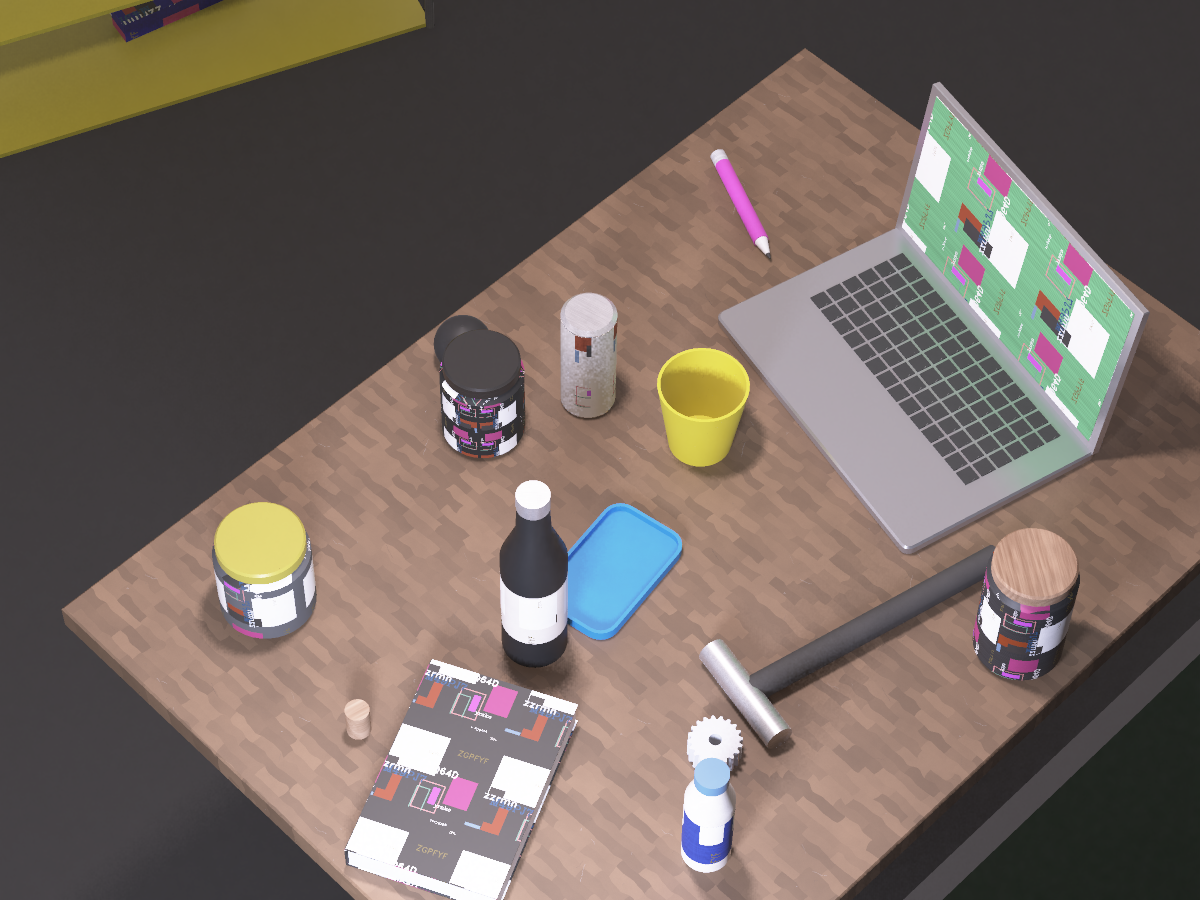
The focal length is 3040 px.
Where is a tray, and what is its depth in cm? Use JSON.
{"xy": [617, 568], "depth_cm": 281.2}
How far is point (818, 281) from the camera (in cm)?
300.3
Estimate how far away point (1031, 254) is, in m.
2.851
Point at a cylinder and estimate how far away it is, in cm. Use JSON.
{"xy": [358, 719], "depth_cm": 267.9}
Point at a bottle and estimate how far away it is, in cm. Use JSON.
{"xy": [534, 582], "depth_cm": 263.8}
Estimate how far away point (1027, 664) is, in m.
2.721
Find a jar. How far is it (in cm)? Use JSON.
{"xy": [482, 394], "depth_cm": 280.4}
